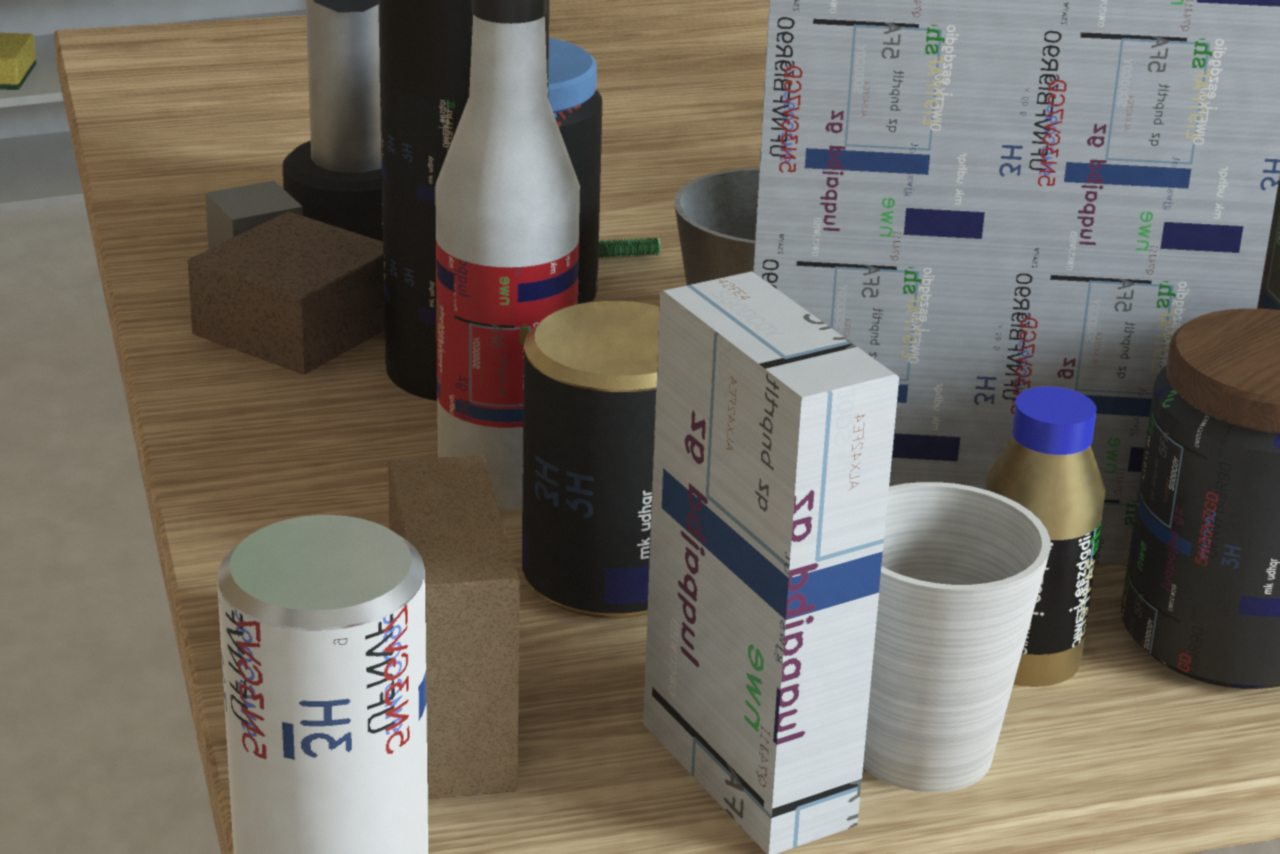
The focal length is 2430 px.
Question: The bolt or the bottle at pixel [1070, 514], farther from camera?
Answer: the bolt

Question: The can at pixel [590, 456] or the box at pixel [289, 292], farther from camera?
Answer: the box

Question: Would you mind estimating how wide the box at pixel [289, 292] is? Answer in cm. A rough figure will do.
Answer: 10 centimeters

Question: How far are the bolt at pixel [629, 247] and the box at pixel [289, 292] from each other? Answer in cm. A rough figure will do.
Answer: 21 centimeters

